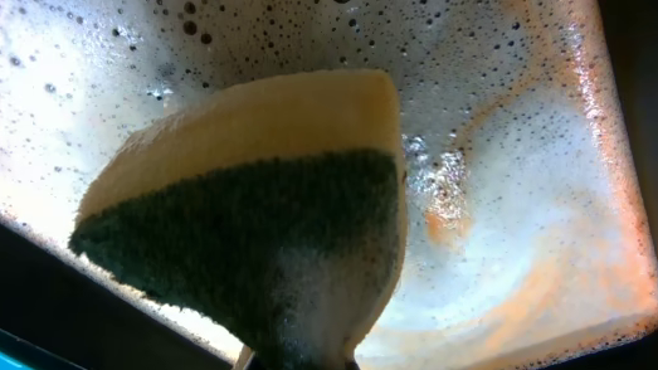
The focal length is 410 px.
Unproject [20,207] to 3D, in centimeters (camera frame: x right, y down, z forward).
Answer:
(-10.0, 0.7, 12.5)

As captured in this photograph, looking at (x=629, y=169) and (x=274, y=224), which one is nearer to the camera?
(x=274, y=224)

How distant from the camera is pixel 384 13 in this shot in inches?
3.91

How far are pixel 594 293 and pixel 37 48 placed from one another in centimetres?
21.1

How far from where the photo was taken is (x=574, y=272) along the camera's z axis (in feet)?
0.532

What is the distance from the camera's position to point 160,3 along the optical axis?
94 millimetres

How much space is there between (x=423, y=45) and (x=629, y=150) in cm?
7.4

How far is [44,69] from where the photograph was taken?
0.100m

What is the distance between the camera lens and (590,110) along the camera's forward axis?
0.119 metres

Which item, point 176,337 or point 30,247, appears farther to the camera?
point 176,337

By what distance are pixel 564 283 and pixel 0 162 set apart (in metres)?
0.203

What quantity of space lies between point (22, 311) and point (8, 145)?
0.054 m

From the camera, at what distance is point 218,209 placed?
0.062 metres

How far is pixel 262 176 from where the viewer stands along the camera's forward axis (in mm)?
62

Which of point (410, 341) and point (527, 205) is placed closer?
point (527, 205)

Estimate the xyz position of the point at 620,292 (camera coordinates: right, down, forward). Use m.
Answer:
(0.119, 0.044, 0.172)

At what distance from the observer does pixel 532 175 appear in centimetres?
13.1

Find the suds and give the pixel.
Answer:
(506,164)
